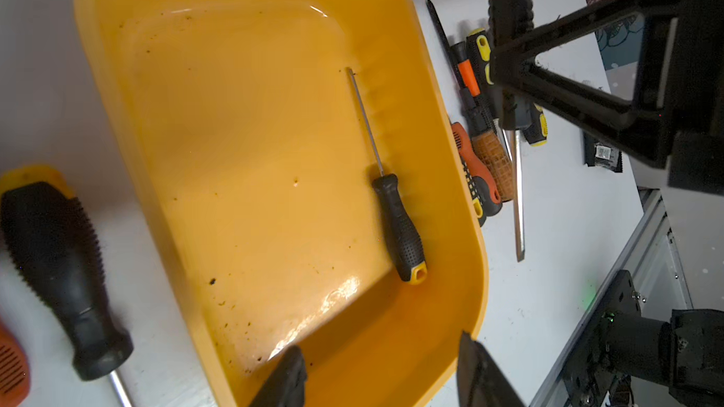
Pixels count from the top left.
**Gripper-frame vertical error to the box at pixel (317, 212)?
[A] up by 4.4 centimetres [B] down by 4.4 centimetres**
[B]

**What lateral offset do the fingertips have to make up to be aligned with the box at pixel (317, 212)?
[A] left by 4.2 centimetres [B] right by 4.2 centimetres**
[A]

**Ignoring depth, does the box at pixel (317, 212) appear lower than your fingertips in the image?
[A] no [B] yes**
[A]

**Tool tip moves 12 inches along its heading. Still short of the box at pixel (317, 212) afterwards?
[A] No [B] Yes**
[A]

